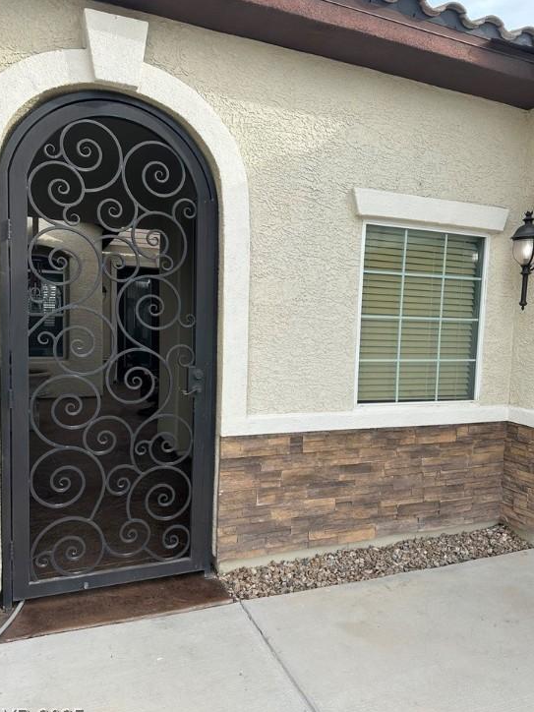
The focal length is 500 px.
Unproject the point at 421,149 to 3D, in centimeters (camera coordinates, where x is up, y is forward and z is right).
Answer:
(174, 421, 131)

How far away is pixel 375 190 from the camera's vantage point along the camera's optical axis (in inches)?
159

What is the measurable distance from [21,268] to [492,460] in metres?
4.44

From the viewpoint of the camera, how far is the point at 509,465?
4.84 metres

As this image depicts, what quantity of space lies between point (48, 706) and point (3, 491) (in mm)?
1345

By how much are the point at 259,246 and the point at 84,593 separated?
2.85 m

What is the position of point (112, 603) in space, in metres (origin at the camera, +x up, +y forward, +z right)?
(-1.74, 3.46, -1.08)

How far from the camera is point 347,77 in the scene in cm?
393

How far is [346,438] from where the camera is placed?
4192 mm

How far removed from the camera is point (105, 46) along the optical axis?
126 inches

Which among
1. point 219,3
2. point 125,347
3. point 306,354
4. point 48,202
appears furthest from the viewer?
point 125,347

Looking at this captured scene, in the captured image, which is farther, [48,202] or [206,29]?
[48,202]

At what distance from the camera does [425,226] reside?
4.33m

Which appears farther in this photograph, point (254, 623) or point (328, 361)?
point (328, 361)

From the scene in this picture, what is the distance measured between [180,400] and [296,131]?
3.87 m

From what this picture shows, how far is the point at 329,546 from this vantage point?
423 centimetres

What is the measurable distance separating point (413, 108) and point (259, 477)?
330 centimetres

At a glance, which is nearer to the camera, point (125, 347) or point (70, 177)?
point (70, 177)

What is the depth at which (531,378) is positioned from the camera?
4625 mm

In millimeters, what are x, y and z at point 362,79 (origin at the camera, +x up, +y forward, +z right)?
(2209, 3979, 761)

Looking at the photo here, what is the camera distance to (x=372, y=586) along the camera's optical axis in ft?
12.6

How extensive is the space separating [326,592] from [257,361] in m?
1.82

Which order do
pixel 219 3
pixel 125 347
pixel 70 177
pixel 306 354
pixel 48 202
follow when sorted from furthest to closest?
pixel 125 347, pixel 48 202, pixel 70 177, pixel 306 354, pixel 219 3
